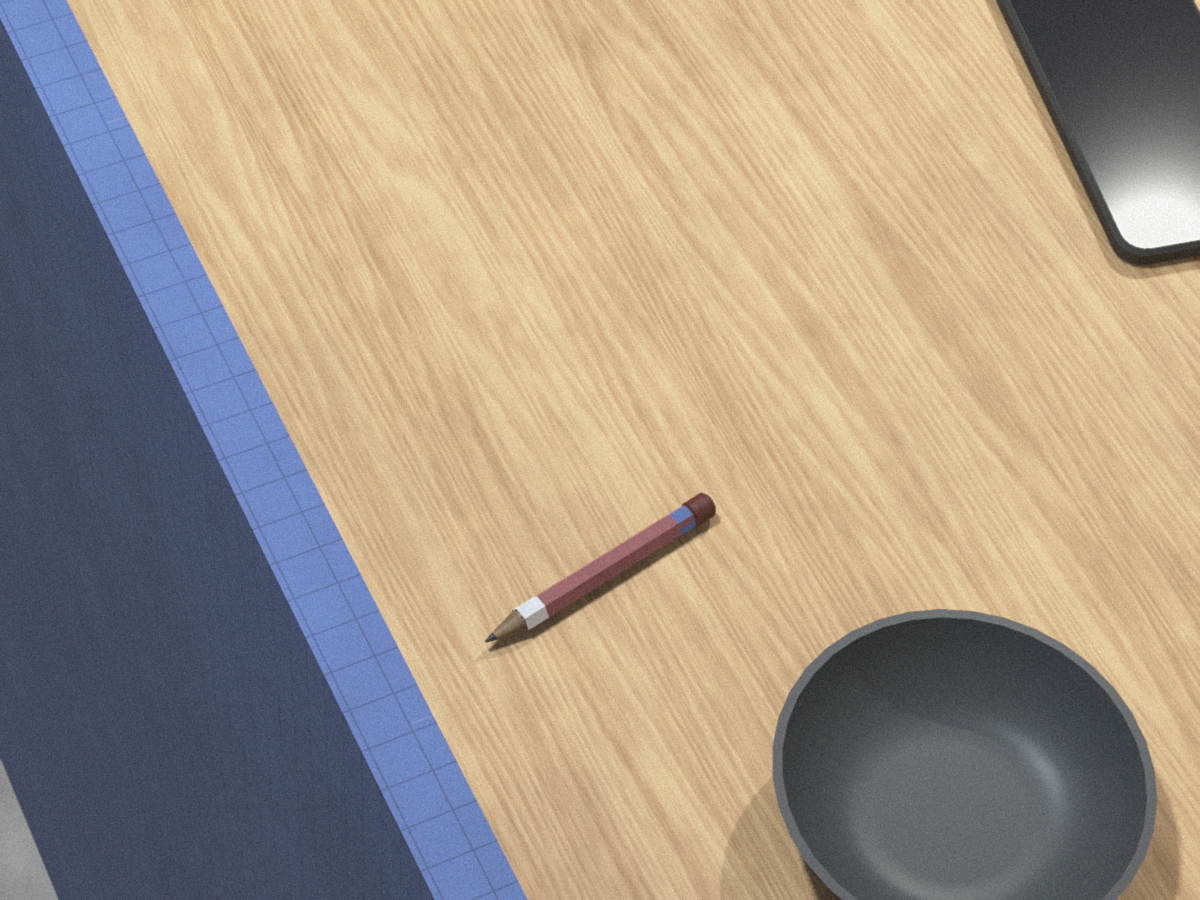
- the pencil at [606, 566] or the surface at [170, 307] nearer to camera
= surface at [170, 307]
- the surface at [235, 867] or the surface at [1059, 890] nearer to camera
= surface at [1059, 890]
- More than 1500 millimeters between the camera and the bowl at [962, 765]? (yes/no)
= No
- i need the depth for the surface at [1059, 787]
I need it in millimetres. Number only.
= 836
- what is distance of the surface at [662, 688] to the camera
I need it in millimetres. Number only.
= 854
- How far is the bowl at [962, 765] located from the pencil at [606, 566] in millimetres? Number only.
= 126
